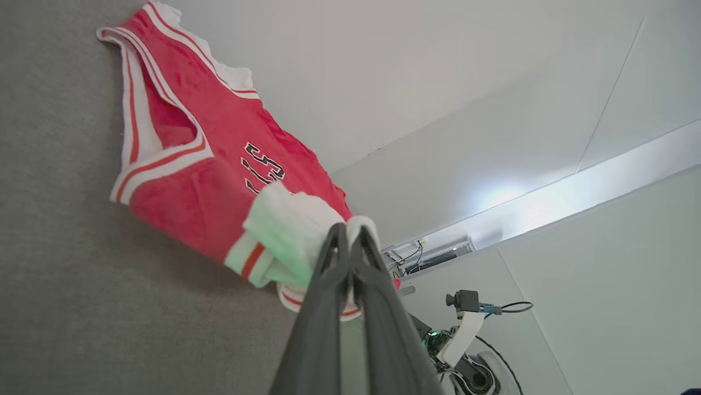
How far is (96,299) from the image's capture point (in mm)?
130

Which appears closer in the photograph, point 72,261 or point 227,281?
point 72,261

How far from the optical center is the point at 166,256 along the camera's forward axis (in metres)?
0.169

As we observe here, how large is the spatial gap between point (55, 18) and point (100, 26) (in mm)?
31

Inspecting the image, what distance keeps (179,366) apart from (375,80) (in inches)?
25.17

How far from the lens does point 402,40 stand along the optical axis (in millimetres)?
584

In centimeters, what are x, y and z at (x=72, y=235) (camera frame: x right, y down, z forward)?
(-13.6, 2.5, 12.9)

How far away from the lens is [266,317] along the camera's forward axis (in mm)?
228

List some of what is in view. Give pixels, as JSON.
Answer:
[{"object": "pale wall", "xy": [493, 99]}]

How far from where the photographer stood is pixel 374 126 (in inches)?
31.08

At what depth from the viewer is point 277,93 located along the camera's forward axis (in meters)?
0.638

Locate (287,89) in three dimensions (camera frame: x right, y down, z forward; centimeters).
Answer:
(-14.1, -22.2, 63.3)

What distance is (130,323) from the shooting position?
5.53 inches

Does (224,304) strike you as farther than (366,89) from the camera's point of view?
No

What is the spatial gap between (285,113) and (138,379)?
624mm

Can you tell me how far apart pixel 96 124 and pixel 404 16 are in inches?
21.71

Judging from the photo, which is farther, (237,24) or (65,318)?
(237,24)

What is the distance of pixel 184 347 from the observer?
0.162 m
